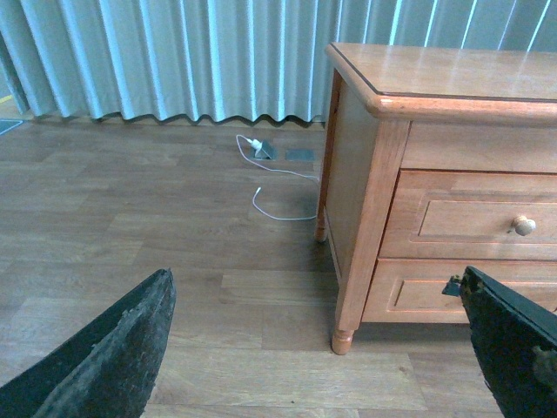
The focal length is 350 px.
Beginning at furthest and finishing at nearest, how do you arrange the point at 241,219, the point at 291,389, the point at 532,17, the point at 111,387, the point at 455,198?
the point at 532,17
the point at 241,219
the point at 291,389
the point at 455,198
the point at 111,387

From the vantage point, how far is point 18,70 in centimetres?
156.3

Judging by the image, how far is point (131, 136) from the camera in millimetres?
1565

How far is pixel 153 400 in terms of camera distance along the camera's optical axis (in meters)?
0.597

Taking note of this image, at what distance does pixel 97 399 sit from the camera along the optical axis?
0.068 m

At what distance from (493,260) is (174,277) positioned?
0.671 meters

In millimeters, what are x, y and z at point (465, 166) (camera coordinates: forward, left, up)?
(436, -236, 59)

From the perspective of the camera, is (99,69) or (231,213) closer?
(231,213)

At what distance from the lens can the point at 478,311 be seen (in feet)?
0.296

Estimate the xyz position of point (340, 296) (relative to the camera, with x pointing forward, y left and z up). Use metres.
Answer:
(0.606, -0.109, -0.145)

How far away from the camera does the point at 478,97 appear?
0.384 meters

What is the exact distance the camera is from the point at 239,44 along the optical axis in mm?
1535

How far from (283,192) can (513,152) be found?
0.811 meters

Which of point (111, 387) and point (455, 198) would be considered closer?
point (111, 387)

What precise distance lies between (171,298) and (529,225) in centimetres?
52.9

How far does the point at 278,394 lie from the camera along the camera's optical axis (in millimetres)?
612

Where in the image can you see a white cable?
(275, 170)

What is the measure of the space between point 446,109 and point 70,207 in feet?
3.575
